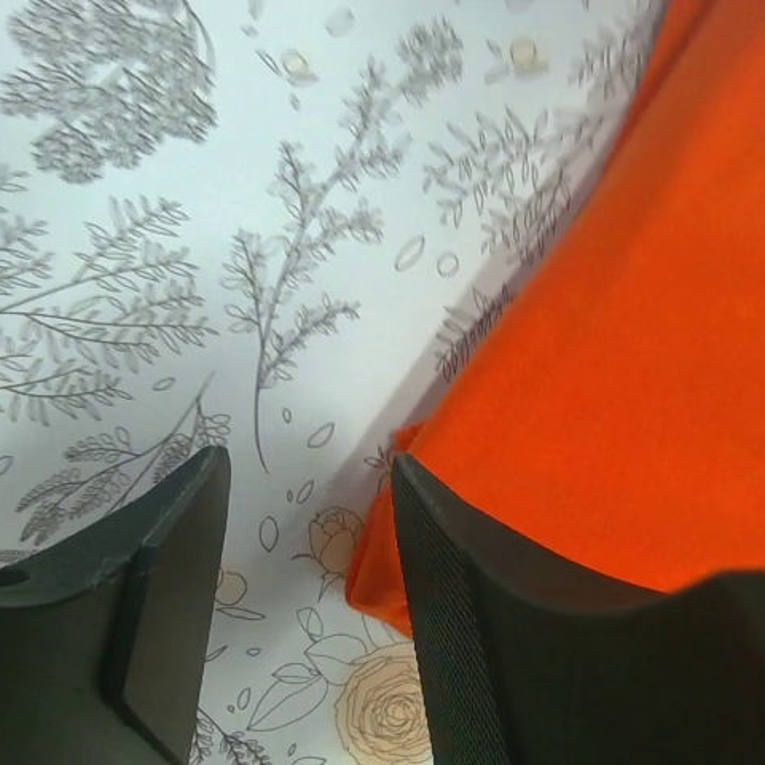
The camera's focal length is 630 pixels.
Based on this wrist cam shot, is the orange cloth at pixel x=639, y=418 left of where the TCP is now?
no
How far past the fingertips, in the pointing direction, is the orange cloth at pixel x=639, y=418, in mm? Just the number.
26
